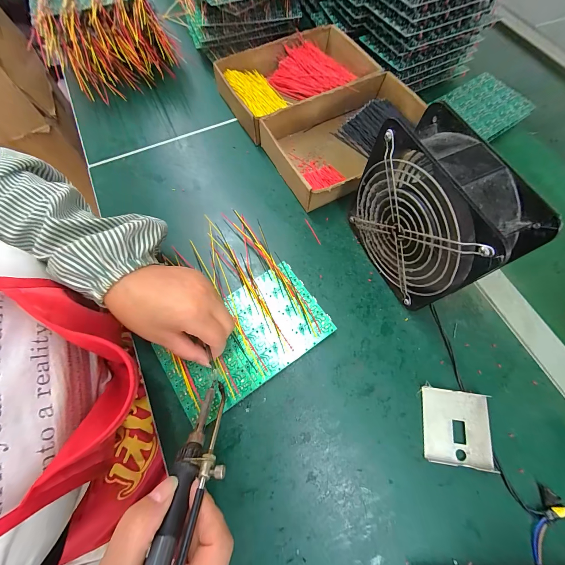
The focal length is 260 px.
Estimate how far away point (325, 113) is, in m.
0.381
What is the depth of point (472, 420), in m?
0.260
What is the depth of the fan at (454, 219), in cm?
26.6
